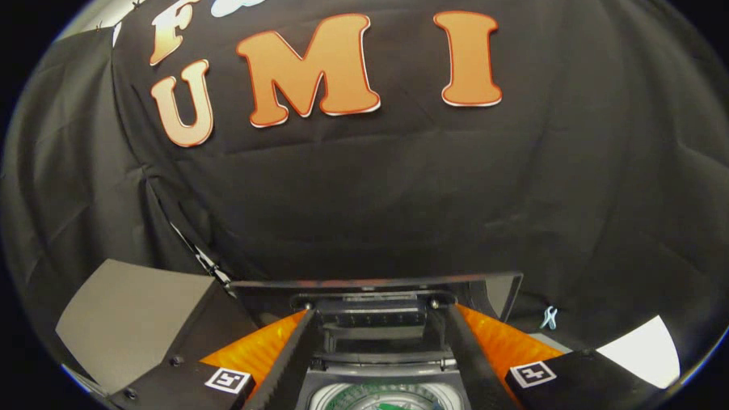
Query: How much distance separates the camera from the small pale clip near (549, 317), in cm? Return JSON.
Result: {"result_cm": 89.8}
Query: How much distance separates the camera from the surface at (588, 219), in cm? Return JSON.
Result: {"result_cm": 65.8}
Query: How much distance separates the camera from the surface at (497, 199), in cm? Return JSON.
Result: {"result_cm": 69.9}
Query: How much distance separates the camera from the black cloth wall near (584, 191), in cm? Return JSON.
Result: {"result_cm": 62.2}
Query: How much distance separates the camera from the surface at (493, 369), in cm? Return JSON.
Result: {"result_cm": 7.1}
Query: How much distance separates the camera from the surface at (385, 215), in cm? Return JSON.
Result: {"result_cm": 76.3}
